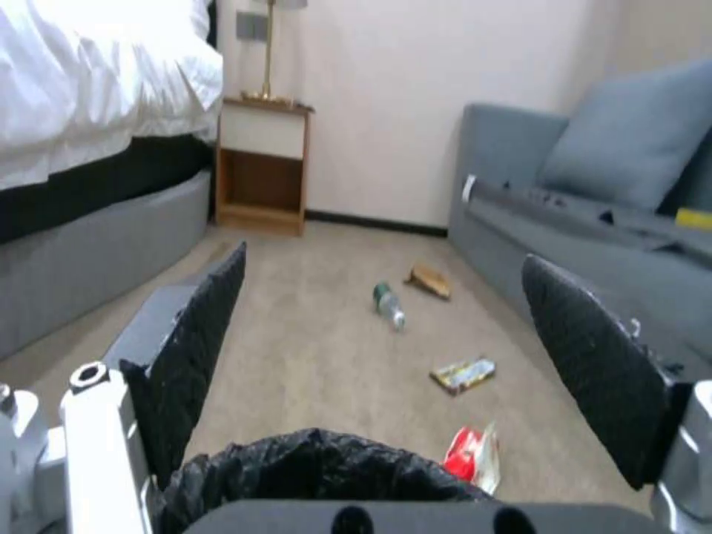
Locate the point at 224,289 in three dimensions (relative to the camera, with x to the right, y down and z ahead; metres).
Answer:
(-0.045, 0.006, 0.122)

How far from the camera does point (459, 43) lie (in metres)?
1.900

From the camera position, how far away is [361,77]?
6.248 feet

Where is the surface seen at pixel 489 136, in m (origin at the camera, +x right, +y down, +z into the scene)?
(0.686, -0.498, 1.857)

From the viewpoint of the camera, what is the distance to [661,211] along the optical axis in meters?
1.331

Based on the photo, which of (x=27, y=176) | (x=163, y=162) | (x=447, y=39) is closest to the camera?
(x=27, y=176)

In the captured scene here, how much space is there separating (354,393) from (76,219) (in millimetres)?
684

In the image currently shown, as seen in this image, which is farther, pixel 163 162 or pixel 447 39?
pixel 447 39

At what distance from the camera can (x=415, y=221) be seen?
81.27 inches

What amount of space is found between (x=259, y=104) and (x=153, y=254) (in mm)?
718

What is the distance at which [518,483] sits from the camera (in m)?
0.613

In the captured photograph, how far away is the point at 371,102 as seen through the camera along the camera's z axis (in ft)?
6.332

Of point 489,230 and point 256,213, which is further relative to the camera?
point 256,213

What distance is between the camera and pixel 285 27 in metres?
1.842

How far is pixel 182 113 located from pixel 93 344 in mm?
691

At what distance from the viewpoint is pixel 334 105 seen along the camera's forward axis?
6.305 ft

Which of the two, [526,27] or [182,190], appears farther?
[526,27]

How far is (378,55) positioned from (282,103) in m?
0.604

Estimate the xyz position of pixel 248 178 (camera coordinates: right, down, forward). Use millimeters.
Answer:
(-565, -341, 1892)

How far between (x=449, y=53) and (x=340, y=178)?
0.760 metres

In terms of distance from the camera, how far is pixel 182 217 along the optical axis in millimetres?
1229

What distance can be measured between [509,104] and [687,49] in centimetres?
72.3

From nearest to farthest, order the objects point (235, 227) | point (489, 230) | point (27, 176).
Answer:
point (27, 176) < point (489, 230) < point (235, 227)
